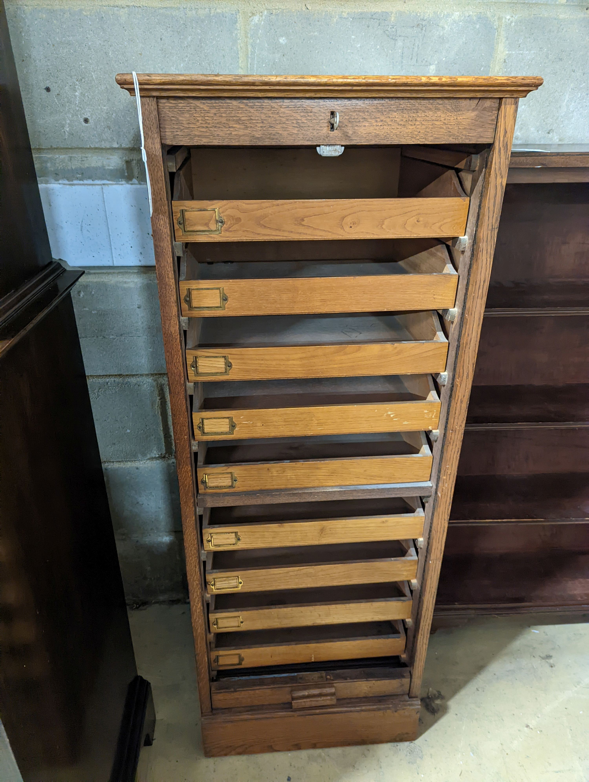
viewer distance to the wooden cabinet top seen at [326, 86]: 82.0 cm
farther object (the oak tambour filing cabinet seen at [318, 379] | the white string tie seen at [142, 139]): the oak tambour filing cabinet
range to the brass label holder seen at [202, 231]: 89.3 cm
